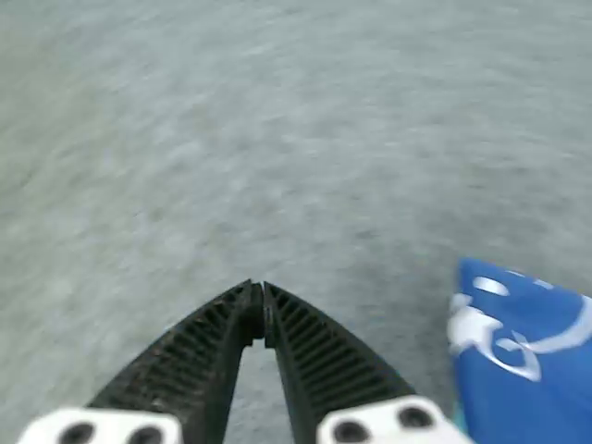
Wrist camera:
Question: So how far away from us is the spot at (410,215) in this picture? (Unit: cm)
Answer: About 26.0 cm.

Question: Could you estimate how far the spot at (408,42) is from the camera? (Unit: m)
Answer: Close to 0.299 m.

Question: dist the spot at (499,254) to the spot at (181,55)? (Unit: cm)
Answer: Close to 23.9 cm.

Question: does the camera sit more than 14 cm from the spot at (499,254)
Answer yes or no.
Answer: Yes

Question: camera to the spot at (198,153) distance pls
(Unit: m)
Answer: The depth is 0.260 m.

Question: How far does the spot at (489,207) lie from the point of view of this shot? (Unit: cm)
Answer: Looks like 26.6 cm.

